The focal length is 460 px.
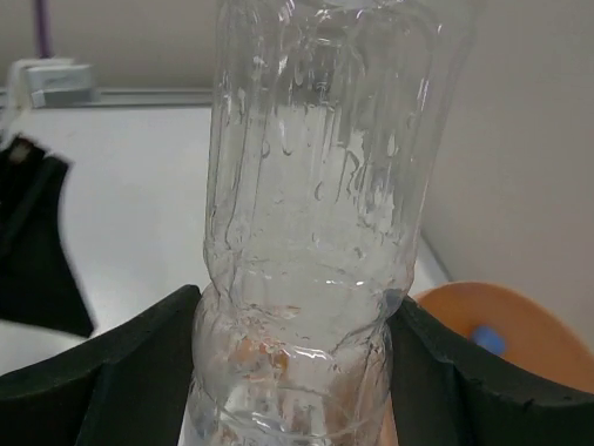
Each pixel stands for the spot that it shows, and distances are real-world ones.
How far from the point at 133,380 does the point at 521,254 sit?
0.645m

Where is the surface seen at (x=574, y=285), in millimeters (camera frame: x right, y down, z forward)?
(355, 80, 573)

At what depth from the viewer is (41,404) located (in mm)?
62

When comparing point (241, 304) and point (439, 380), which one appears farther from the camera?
point (241, 304)

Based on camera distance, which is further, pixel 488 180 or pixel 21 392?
pixel 488 180

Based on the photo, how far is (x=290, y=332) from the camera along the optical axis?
12.1 centimetres

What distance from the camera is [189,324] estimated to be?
134 millimetres

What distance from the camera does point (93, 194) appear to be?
0.616m

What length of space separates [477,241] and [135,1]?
0.626 metres

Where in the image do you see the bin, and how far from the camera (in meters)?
[521, 336], 0.427 meters

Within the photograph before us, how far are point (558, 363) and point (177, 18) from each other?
0.704m

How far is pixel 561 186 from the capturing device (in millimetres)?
573

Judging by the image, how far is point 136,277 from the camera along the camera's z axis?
0.565 m

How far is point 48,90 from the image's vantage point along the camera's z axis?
0.285 m

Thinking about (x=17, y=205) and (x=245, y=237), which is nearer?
(x=245, y=237)

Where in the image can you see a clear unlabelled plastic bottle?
(322,195)

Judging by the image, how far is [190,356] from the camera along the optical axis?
0.442 ft

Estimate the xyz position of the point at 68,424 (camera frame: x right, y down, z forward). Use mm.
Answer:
(-34, 30, 69)

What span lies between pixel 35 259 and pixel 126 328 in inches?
8.11
